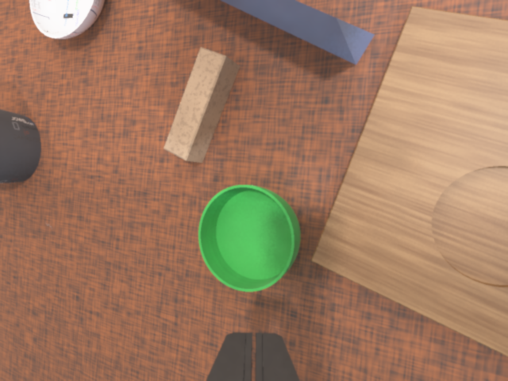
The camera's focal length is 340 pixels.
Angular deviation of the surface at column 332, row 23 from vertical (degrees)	0
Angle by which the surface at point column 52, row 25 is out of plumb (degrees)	40
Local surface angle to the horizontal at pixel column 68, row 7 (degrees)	0
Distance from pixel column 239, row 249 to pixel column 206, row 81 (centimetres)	9.3
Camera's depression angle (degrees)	65
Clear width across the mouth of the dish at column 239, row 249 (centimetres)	5.1
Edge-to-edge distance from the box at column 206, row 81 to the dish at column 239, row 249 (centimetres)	2.7
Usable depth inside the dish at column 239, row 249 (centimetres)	1.4
